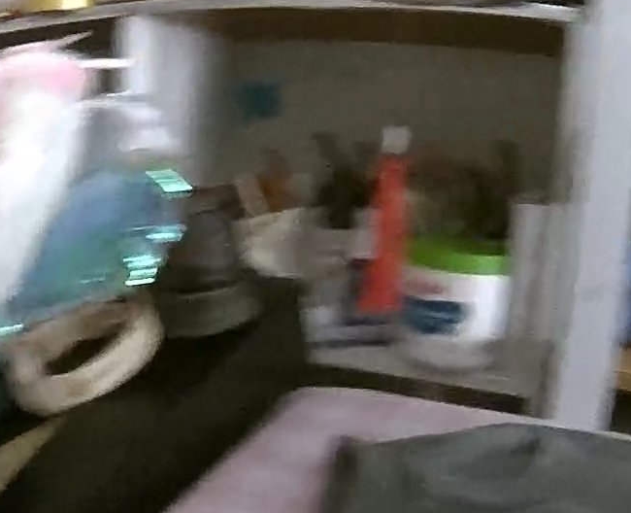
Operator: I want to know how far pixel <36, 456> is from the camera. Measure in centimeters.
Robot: 35.2cm, roughly.
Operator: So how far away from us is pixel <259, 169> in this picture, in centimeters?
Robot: Around 76.6cm.
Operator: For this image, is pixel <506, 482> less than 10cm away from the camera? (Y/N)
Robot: N
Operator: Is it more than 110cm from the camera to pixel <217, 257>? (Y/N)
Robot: N
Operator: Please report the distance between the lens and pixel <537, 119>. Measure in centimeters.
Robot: Depth: 75.8cm.
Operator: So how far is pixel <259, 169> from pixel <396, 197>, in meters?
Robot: Around 0.256m, point to point.
